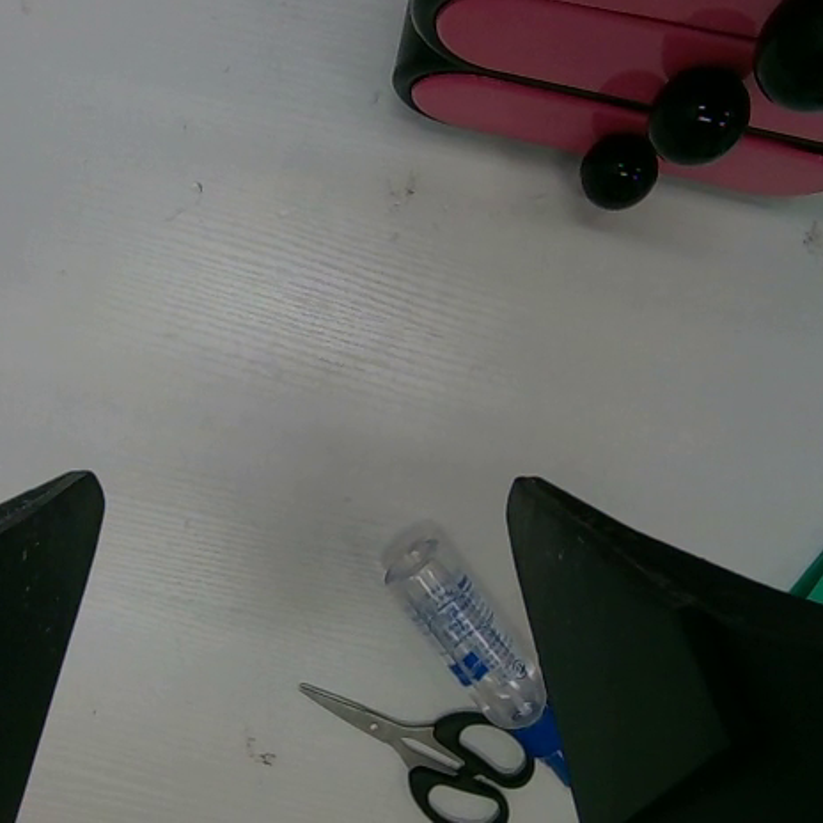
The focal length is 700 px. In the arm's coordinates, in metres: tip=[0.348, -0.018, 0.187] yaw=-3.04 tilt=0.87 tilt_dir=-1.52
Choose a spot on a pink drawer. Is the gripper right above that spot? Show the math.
Pink drawer: at (607, 52)
Spot straight below the gripper: (298, 439)
Gap right in the picture ≈ 0.097 m
Gap up in the picture ≈ 0.130 m
Picture right, in the arm's axes = (cos(yaw), sin(yaw)) = (cos(-3.04), sin(-3.04)) = (-0.995, -0.101)
Picture up, in the arm's axes = (-sin(yaw), cos(yaw)) = (0.101, -0.995)
Move = gap right × picture right + gap up × picture up = 0.097 × (-0.995, -0.101) + 0.130 × (0.101, -0.995) = (-0.083, -0.139) m
Target = tip + move = (0.348, -0.018) + (-0.083, -0.139) = (0.265, -0.157) m
Length of the move = √((-0.083)² + (-0.139)²) = 0.162 m
Lined up (within 0.02 m)? 0.162 ≥ 0.02, so no
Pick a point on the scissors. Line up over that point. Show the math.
Scissors: at (465, 770)
Spot straight below the gripper: (298, 439)
Gap right in the picture ≈ 0.079 m
Gap up in the picture ≈ -0.158 m
Picture right, in the arm's axes = (cos(yaw), sin(yaw)) = (cos(-3.04), sin(-3.04)) = (-0.995, -0.101)
Picture up, in the arm's axes = (-sin(yaw), cos(yaw)) = (0.101, -0.995)
Move = gap right × picture right + gap up × picture up = 0.079 × (-0.995, -0.101) + (-0.158) × (0.101, -0.995) = (-0.095, 0.149) m
Target = tip + move = (0.348, -0.018) + (-0.095, 0.149) = (0.253, 0.131) m
Length of the move = √((-0.095)² + 0.149²) = 0.177 m
Lined up before moving (within 0.02 m)? 0.177 ≥ 0.02, so no
